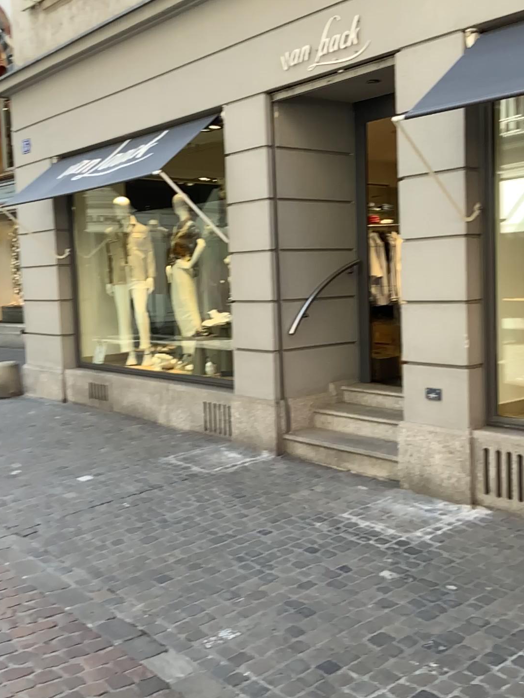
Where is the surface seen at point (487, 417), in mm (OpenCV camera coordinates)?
(1403, 428, 4852)

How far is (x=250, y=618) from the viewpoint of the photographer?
11.6 feet

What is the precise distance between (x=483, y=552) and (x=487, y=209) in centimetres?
206

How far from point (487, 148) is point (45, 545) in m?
3.55

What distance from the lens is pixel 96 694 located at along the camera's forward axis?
9.62 feet

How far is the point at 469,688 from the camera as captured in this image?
2882 mm

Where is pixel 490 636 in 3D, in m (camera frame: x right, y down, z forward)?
(0.95, 1.19, 3.24)

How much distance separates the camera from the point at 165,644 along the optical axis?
3.34 m

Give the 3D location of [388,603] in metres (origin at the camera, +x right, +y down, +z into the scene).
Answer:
(0.58, 1.17, 3.59)

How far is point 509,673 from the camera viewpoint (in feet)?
9.73

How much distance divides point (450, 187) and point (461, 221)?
0.21 meters

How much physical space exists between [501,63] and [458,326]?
5.09ft

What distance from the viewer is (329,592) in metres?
3.75

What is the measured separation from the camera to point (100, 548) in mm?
4443

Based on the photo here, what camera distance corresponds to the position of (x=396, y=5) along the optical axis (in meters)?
4.79

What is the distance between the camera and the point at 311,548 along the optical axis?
429cm
